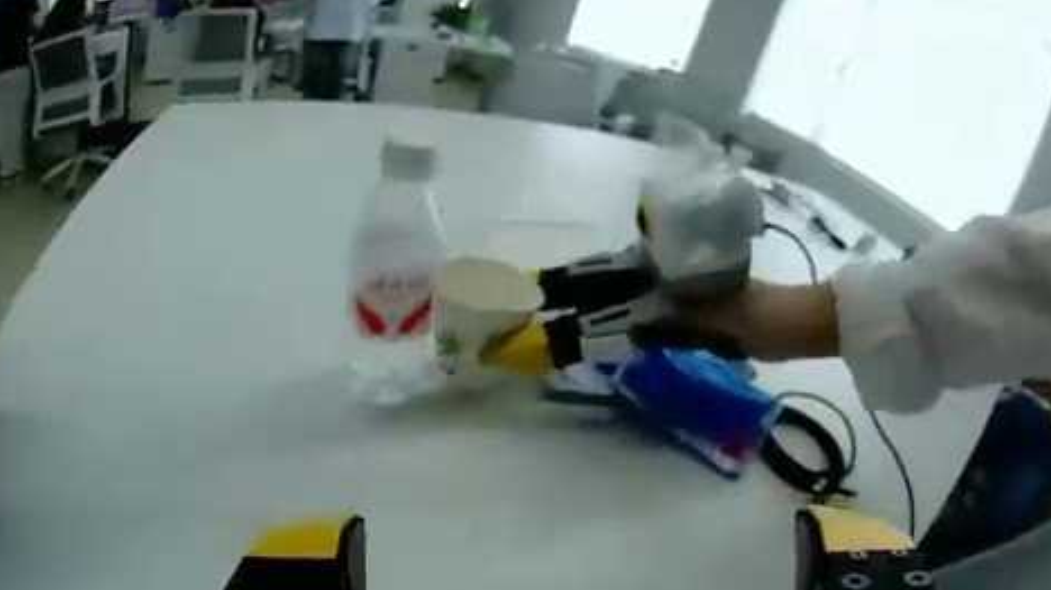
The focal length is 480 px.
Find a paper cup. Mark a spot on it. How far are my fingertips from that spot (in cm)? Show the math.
Where the fingertips would meet: at (555, 500), depth ≈ 12.4 cm
Paper cup: at (486, 297), depth ≈ 32.3 cm
Ahead = object depth − fingertip depth = 32.3 − 12.4 = 19.9 cm
Right of the fingertips ≈ -5.2 cm
Down from the fingertips ≈ -6.4 cm
Straight-line distance = √(ahead² + right² + down²) = √(19.9² + (-5.2)² + (-6.4)²) = 21.5 cm
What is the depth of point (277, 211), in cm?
46.5
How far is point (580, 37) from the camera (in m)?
4.033
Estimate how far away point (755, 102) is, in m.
2.674
